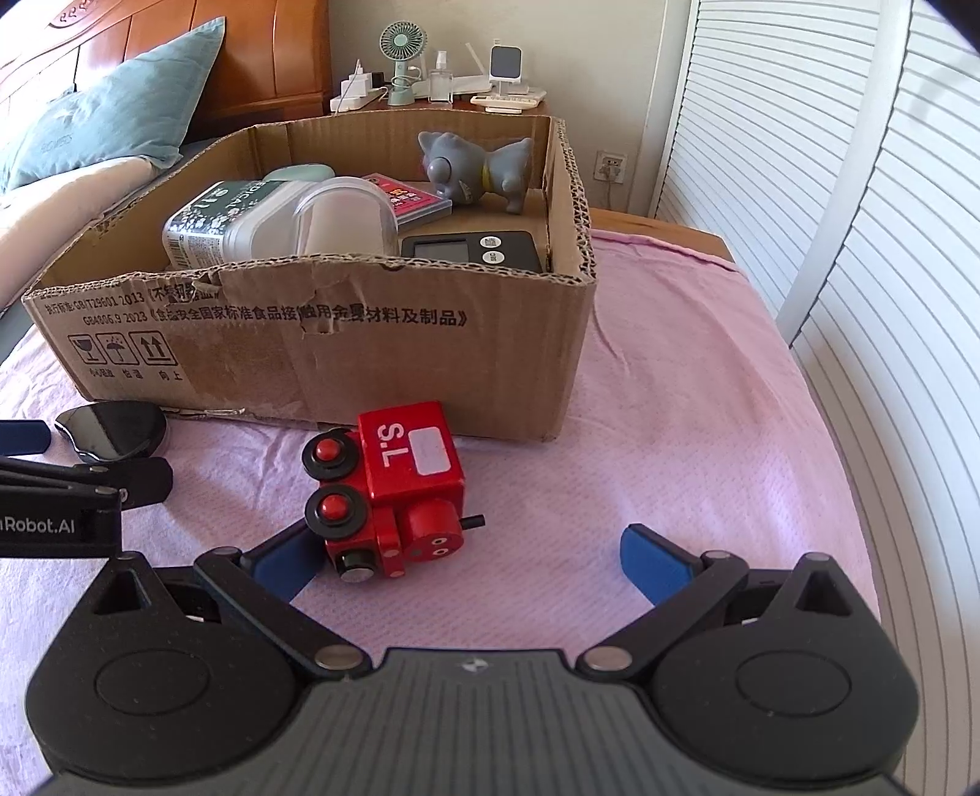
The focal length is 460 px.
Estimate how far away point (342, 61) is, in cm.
83.8
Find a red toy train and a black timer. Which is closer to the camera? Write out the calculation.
Red toy train: at (386, 504), depth: about 13.2 cm
Black timer: at (512, 250), depth: about 22.0 cm
Compare the depths: 13.2 < 22.0
Closer: red toy train
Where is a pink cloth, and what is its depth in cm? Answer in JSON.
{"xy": [696, 432], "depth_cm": 18.5}
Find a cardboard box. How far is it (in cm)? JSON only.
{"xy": [324, 338], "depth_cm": 14.1}
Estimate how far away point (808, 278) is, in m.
0.41
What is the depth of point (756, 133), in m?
0.54
